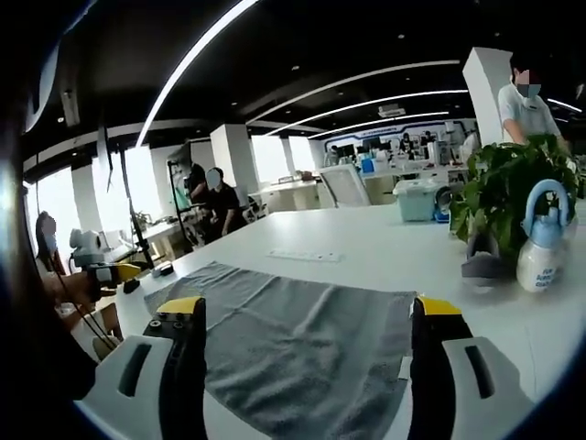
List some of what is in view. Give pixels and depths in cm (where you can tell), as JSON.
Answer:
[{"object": "potted plant", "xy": [508, 197]}, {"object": "white strip", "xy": [306, 256], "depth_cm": 60.8}, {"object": "spray bottle", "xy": [538, 241]}]

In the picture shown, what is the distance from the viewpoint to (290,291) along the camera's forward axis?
430 mm

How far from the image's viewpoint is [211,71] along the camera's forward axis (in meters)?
2.236

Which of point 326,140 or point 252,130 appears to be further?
point 326,140

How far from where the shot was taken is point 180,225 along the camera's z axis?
181.7 cm

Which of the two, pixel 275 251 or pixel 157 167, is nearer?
pixel 275 251

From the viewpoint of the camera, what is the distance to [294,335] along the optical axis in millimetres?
289

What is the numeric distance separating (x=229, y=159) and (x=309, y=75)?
2678 millimetres

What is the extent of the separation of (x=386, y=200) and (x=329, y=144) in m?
3.138

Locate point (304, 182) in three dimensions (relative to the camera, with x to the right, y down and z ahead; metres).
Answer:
(0.019, -0.641, 3.958)

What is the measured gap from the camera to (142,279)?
60.3 centimetres

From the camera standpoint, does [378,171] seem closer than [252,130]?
Yes

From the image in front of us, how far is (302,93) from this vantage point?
378.5cm

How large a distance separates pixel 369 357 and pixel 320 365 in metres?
0.071

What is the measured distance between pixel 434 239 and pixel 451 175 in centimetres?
227.5

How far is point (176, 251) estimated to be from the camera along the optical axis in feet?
8.175

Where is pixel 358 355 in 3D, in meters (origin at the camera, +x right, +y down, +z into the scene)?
(0.081, 0.208, 0.222)

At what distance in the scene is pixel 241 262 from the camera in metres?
0.648
